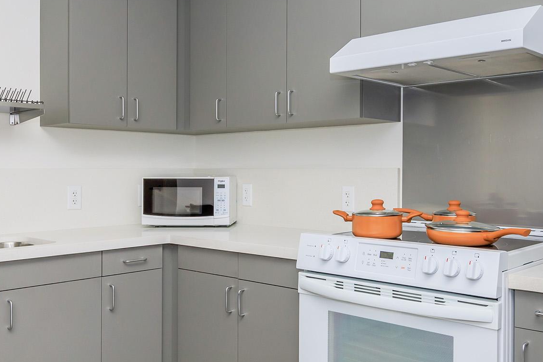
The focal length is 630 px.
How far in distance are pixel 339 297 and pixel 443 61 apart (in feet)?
2.98

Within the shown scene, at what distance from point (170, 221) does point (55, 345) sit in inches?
34.2

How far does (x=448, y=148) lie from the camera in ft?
8.63

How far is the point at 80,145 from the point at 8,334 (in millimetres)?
1161

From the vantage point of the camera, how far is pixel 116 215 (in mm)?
3521

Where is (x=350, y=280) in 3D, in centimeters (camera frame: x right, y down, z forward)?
(27, 34, 217)

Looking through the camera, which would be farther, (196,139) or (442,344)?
(196,139)

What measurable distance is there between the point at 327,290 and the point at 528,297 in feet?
2.27

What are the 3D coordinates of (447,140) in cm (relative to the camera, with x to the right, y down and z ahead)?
(75, -17, 263)

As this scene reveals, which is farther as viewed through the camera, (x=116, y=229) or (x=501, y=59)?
(x=116, y=229)

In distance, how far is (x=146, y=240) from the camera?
9.63ft

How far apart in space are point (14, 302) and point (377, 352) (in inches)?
56.2

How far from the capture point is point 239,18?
10.4ft

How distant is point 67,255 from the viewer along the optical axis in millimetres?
2682

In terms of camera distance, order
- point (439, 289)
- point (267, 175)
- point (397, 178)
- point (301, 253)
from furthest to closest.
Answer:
point (267, 175), point (397, 178), point (301, 253), point (439, 289)

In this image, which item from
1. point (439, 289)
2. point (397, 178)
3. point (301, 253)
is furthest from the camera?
point (397, 178)

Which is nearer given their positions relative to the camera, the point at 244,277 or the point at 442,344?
the point at 442,344

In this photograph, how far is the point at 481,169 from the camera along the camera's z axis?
8.27 feet

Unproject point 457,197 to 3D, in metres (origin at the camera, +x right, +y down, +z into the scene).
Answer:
(0.78, 0.07, 2.61)

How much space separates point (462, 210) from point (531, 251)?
0.33 m

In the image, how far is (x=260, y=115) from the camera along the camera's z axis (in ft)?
10.0

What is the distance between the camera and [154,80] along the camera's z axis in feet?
10.9

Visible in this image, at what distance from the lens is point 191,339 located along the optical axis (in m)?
2.97
